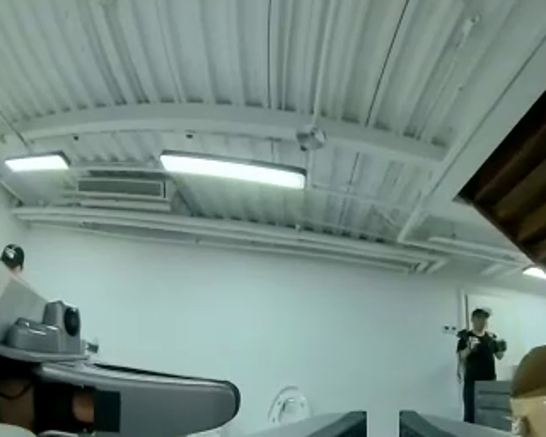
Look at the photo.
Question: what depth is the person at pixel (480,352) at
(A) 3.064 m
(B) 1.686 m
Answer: (B)

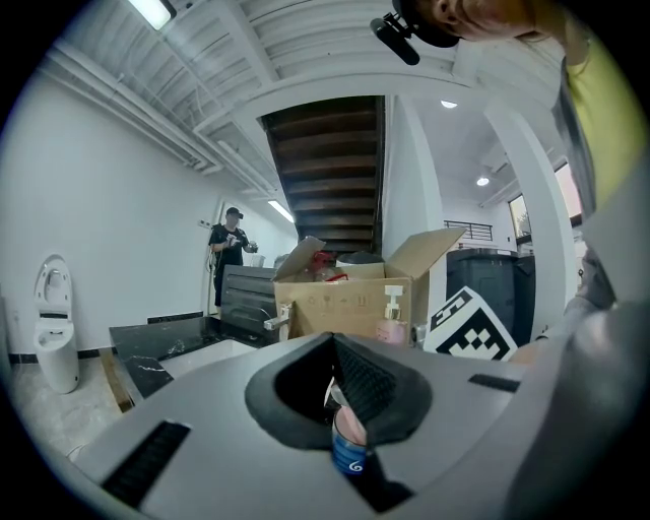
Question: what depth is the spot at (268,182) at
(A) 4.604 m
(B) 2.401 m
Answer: (B)

